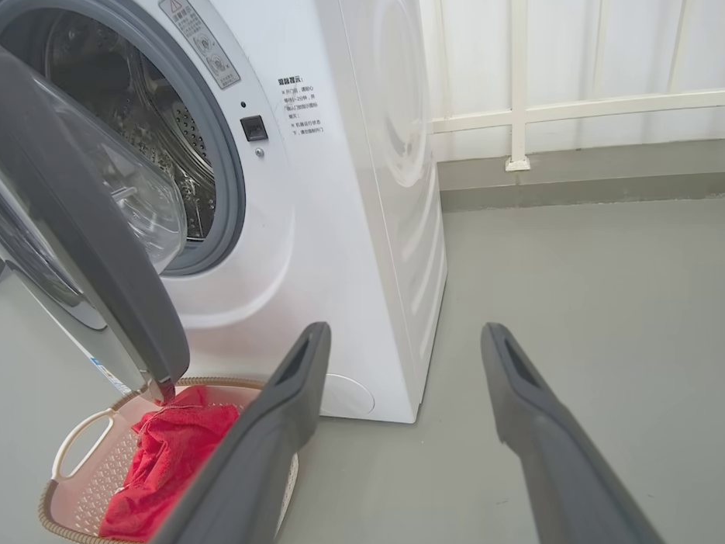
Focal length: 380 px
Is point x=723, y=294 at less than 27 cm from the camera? no
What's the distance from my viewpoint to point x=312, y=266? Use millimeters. roughly 411 mm
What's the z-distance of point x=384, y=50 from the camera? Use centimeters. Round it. roughly 40 cm
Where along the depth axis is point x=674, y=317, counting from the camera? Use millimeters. roughly 597 mm
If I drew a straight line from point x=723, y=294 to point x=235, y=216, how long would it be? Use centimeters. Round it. roughly 80 cm
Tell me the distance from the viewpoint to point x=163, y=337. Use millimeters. roughly 277 mm
